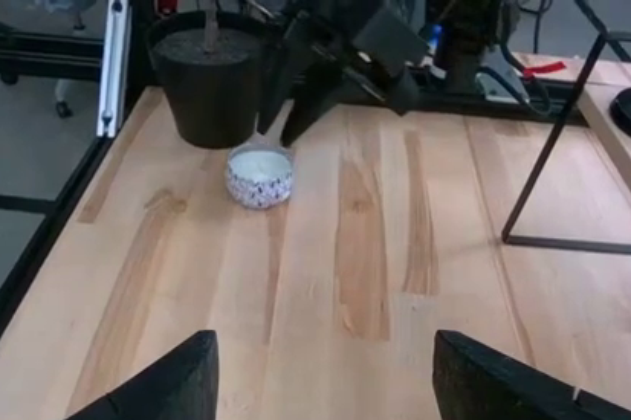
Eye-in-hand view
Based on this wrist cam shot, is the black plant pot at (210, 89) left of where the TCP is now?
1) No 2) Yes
2
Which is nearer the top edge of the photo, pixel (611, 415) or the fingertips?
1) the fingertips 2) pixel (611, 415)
1
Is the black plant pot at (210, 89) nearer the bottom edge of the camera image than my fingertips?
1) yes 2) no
2
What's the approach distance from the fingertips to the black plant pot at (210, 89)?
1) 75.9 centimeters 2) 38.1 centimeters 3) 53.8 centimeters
2
